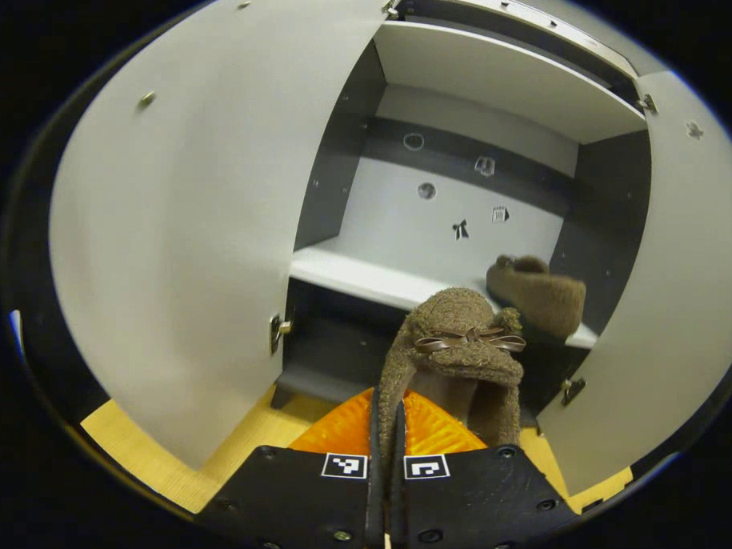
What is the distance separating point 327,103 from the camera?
0.809ft

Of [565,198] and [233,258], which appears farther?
[565,198]

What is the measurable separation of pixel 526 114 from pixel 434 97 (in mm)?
213

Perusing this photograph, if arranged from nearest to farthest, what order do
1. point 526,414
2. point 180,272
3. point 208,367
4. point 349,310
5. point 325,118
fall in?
point 180,272 < point 208,367 < point 325,118 < point 526,414 < point 349,310

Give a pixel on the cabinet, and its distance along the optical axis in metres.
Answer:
(398, 289), 0.325 metres

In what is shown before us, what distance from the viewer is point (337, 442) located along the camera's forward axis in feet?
0.262

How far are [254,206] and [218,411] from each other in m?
0.258

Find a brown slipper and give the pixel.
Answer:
(457, 353)

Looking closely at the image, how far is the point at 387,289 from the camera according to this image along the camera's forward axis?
12.46 inches

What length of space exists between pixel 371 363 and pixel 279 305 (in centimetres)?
25.9

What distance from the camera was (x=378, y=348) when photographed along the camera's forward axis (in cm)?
55.0

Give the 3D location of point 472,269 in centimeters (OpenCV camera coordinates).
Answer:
(24.8, -1.4, 56.1)

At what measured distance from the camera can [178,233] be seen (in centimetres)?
13.4

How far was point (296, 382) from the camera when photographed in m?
0.401

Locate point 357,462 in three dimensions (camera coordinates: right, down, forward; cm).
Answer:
(-0.5, 7.0, 6.2)

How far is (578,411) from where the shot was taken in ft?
0.782

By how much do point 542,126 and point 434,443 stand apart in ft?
2.206

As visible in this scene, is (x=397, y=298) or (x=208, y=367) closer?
(x=208, y=367)

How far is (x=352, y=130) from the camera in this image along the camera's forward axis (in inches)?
15.06
